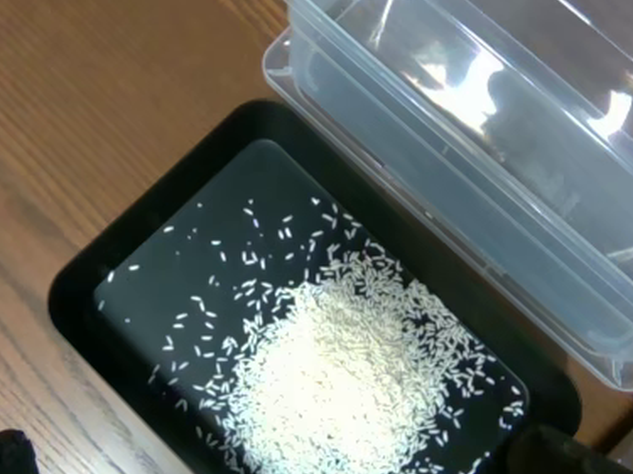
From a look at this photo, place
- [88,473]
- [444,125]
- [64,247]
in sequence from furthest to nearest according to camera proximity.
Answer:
[64,247]
[88,473]
[444,125]

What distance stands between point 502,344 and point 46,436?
0.286 metres

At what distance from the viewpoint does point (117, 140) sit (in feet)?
1.158

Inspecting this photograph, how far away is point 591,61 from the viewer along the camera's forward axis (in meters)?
0.352

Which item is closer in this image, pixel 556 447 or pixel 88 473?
pixel 556 447

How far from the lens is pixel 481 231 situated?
0.336m

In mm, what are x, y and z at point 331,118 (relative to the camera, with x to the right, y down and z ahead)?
(9, -77, 363)

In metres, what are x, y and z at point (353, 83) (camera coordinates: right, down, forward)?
(0.019, -0.081, 0.298)

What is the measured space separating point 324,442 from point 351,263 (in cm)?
11.2

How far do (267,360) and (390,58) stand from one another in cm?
21.9

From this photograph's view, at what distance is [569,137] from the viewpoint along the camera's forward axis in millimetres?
387

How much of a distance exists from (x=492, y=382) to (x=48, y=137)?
325 mm

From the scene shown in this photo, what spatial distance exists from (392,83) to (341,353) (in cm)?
16.4

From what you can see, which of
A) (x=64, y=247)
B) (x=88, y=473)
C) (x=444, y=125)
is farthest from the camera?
(x=64, y=247)

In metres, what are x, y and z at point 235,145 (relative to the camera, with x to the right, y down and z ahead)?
(-0.054, -0.059, 0.359)

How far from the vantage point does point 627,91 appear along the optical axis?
351mm

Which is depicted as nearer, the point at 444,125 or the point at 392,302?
the point at 444,125

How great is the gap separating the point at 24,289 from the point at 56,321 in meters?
0.030

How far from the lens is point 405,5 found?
392mm

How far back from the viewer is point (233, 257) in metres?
0.345

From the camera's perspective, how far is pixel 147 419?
1.042 ft

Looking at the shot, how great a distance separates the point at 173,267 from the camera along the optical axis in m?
0.339

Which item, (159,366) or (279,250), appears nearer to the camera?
(159,366)
